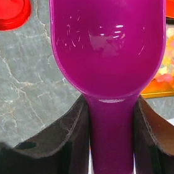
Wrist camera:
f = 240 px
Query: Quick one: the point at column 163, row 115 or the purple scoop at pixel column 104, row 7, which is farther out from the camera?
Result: the point at column 163, row 115
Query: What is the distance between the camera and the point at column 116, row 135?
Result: about 12.4 cm
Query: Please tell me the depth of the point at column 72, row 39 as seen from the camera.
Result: about 12.2 cm
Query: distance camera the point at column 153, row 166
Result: about 6.1 cm
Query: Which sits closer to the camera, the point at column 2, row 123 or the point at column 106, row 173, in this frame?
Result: the point at column 106, row 173
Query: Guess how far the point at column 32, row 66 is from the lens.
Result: about 39.1 cm
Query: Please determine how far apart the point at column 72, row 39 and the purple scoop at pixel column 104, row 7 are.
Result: about 2.3 cm
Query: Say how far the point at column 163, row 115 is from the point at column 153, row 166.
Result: about 61.2 cm
